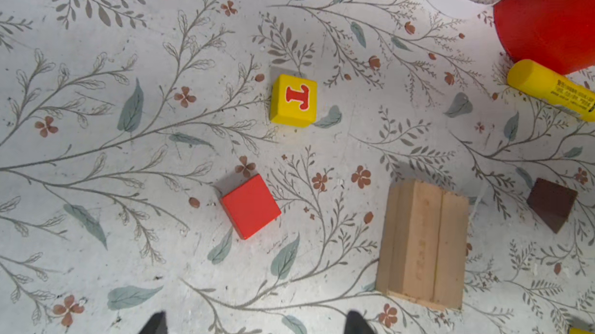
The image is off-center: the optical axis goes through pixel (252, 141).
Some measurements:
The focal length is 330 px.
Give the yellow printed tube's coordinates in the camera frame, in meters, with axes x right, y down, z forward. (0.250, -0.057, 0.296)
